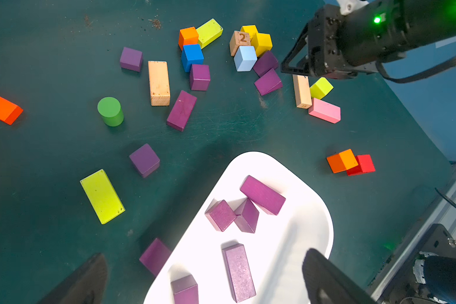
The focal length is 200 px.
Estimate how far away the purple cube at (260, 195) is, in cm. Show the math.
True size ~ 6.3 cm
Edge pixels: (242, 184), (280, 208)
Size in the image = sqrt((280 - 242)**2 + (208 - 184)**2) = 45 px
Distance = focal length * true size / size in the image = 200 * 6.3 / 45 = 28.0 cm
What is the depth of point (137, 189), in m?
0.275
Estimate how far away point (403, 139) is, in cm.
43.0
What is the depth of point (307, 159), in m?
0.356
